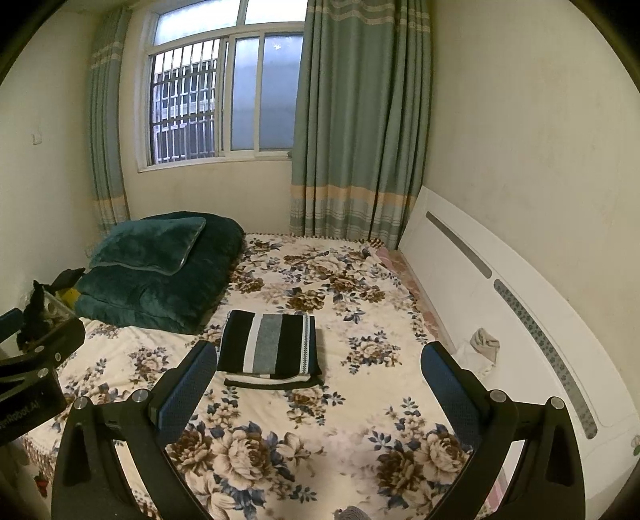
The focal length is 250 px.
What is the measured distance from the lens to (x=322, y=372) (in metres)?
0.788

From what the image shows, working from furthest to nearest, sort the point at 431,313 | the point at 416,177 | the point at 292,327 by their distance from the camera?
the point at 416,177 > the point at 431,313 > the point at 292,327

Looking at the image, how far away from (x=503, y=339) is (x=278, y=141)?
1.837 metres

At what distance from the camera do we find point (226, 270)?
114.9 centimetres

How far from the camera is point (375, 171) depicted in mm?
1566

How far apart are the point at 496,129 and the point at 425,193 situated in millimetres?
745

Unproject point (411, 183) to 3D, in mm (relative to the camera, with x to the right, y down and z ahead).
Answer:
(615, -617, 1599)

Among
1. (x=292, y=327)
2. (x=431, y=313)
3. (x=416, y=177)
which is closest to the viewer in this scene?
(x=292, y=327)

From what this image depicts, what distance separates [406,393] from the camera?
72.5 cm

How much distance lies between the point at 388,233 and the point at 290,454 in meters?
1.597

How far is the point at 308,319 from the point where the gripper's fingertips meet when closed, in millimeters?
693

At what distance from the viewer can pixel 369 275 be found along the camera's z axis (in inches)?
51.87

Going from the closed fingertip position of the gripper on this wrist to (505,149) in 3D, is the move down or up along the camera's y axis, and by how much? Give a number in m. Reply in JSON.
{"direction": "up", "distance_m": 0.540}

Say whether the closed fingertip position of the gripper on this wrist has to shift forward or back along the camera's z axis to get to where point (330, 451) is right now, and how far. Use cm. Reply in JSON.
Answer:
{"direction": "forward", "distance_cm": 41.8}

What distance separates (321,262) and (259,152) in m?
0.999

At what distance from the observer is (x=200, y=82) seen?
1296 mm

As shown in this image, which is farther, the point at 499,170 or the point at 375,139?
the point at 375,139

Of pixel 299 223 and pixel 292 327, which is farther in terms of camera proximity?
pixel 299 223

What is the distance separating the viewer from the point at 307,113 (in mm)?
1340

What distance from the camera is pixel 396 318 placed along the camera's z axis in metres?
1.042

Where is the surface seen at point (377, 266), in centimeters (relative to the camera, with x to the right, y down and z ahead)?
(30.5, -1.7, 140.3)

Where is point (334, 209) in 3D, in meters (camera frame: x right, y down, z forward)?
(0.066, -0.432, 1.740)

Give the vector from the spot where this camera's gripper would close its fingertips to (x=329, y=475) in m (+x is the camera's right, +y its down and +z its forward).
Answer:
(0.011, 0.512, 0.354)

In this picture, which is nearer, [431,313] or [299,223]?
[431,313]

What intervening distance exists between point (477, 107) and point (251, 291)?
4.820 ft

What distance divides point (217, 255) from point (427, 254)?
1.150 meters

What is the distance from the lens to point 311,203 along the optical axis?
1.701 metres
